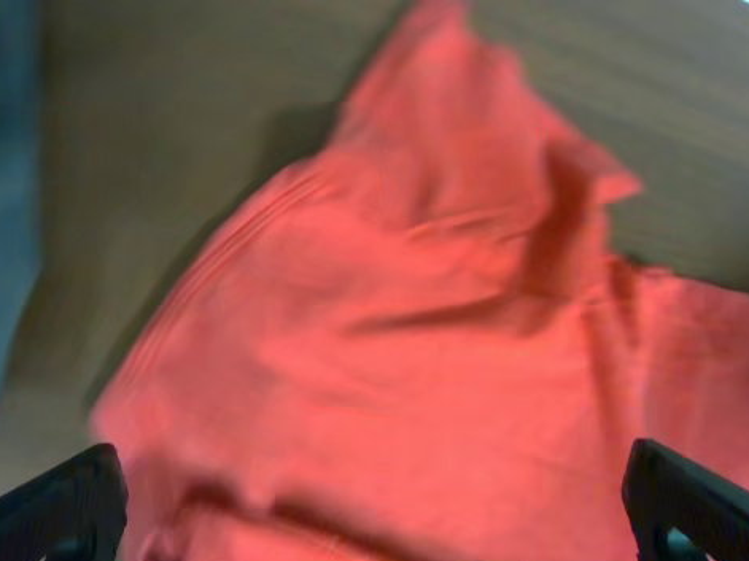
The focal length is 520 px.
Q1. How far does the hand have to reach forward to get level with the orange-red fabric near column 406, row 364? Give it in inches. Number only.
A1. 6.7

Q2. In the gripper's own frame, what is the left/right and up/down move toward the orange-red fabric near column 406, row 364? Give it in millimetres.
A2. right 16 / down 94

